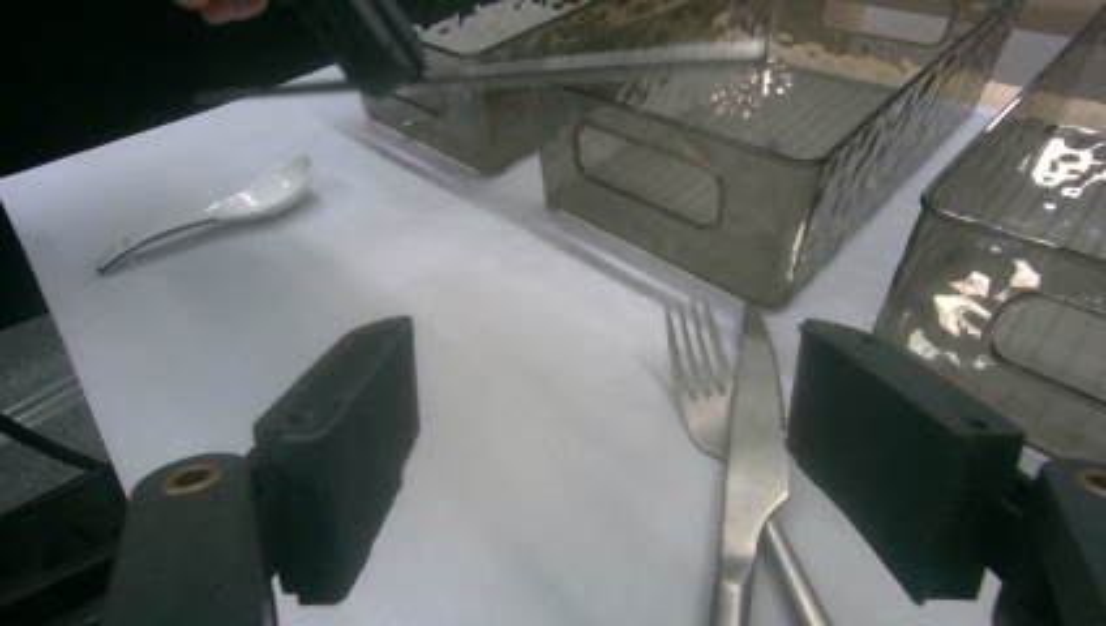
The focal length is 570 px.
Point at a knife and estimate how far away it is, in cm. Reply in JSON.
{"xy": [757, 452], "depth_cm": 20.1}
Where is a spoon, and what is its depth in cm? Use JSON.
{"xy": [275, 191], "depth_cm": 36.7}
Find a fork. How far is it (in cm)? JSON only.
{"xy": [705, 376], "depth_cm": 23.4}
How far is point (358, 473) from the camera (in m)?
0.073
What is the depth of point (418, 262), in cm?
30.5
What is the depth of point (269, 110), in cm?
46.2
